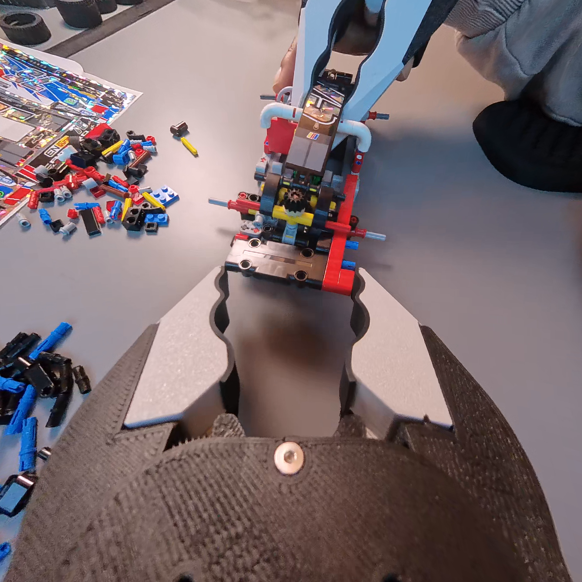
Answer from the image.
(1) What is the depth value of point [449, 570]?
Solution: 0.038 m
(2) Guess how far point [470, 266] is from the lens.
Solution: 0.199 m
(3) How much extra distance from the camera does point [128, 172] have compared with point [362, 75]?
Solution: 0.046 m
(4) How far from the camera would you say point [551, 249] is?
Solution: 0.214 m
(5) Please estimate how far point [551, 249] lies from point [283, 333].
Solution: 0.247 m
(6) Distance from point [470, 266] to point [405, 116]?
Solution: 0.200 m
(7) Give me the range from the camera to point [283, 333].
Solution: 0.163 m
